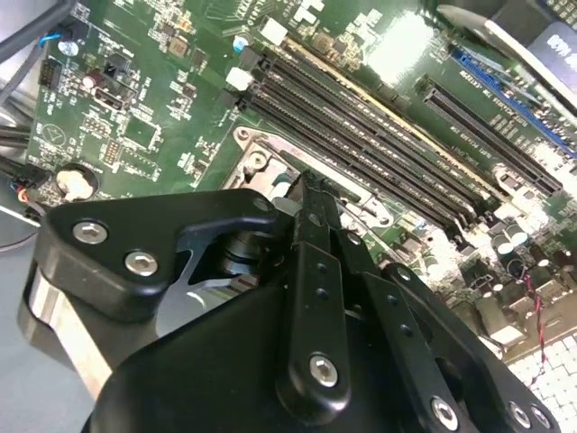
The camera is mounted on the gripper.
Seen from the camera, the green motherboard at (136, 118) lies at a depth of 18 cm.
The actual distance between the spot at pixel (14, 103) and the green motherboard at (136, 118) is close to 8 cm.
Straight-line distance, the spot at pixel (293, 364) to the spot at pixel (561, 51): 10 cm.
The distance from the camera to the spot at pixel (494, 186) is 19 cm.
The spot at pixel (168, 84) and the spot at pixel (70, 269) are 13 cm apart.
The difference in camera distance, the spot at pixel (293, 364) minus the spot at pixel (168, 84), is -11 cm.
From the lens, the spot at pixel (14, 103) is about 20 cm away.
